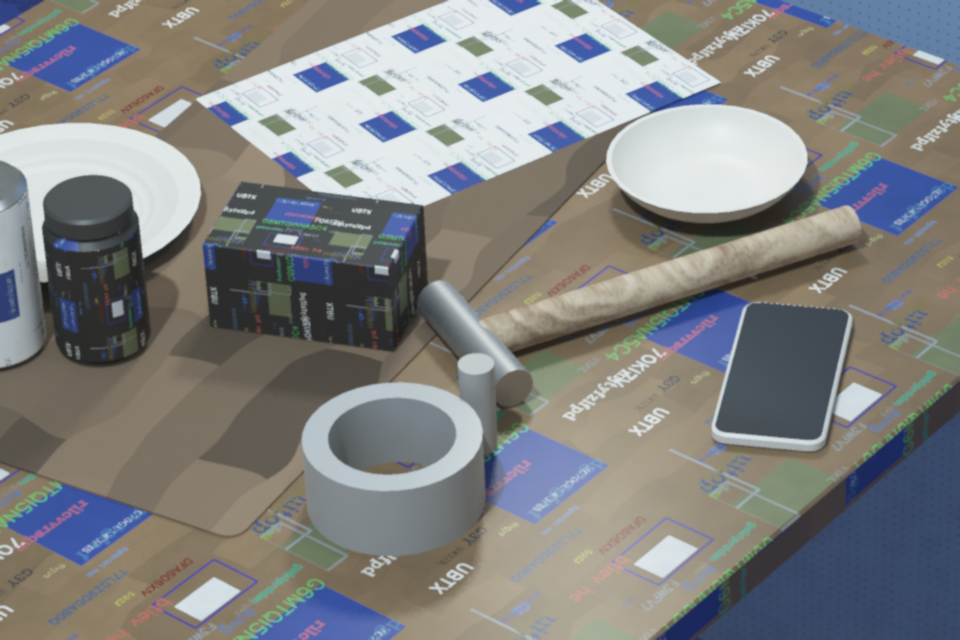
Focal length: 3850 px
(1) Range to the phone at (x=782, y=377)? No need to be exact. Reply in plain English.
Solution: The phone at (x=782, y=377) is at a depth of 2.4 meters.
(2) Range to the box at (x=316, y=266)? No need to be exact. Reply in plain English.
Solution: The box at (x=316, y=266) is at a depth of 2.4 meters.
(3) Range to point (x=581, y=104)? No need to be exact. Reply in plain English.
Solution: Point (x=581, y=104) is at a depth of 2.6 meters.
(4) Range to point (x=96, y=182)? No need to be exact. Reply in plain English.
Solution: Point (x=96, y=182) is at a depth of 2.4 meters.
